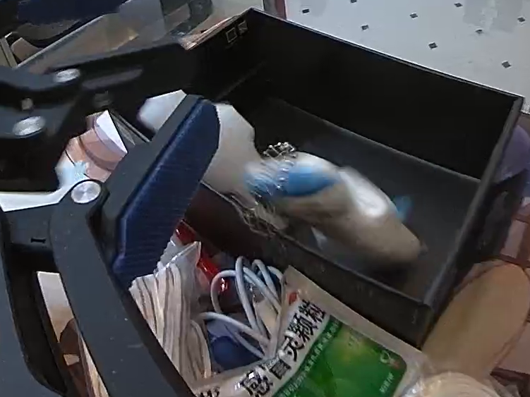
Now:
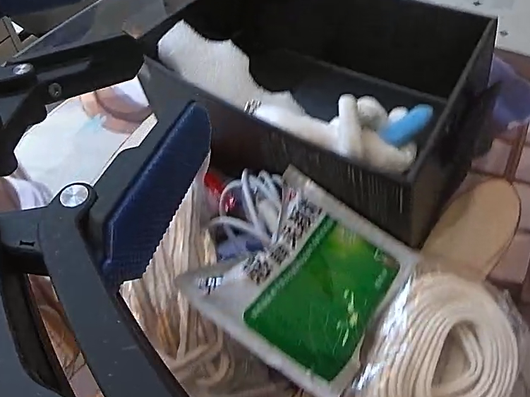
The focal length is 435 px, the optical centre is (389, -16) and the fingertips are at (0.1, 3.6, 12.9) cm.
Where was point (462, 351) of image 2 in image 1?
out of view
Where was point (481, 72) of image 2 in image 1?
[502, 157]
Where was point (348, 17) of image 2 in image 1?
[359, 81]
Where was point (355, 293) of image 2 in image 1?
out of view
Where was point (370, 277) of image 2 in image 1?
[376, 382]
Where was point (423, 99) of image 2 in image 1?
[436, 172]
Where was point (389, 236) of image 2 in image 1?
[395, 337]
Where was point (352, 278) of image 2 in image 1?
[356, 383]
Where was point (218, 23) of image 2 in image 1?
[213, 75]
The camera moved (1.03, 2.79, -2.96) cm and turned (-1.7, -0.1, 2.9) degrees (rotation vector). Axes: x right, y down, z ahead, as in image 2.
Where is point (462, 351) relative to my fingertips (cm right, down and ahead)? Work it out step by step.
Match in image 1: out of view, so can't triangulate
Estimated depth ≈ 12.3 cm
Right of the camera ≈ 2.9 cm
Down from the camera ≈ 14.5 cm
Offset = (right, down, depth) − fingertips = (2.9, 14.5, 12.3) − (0.1, 3.6, 12.9) = (2.8, 10.9, -0.6) cm
Would the fingertips close on that exact spot? no
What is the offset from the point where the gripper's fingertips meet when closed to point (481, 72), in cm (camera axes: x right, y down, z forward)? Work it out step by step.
Match in image 1: (502, 157)
Lens distortion: too large to triangulate
Estimated depth ≈ 22.2 cm
Right of the camera ≈ 4.8 cm
Down from the camera ≈ 4.6 cm
Offset = (right, down, depth) − fingertips = (4.8, 4.6, 22.2) − (0.1, 3.6, 12.9) = (4.7, 1.0, 9.3) cm
Would the fingertips close on that exact spot? no
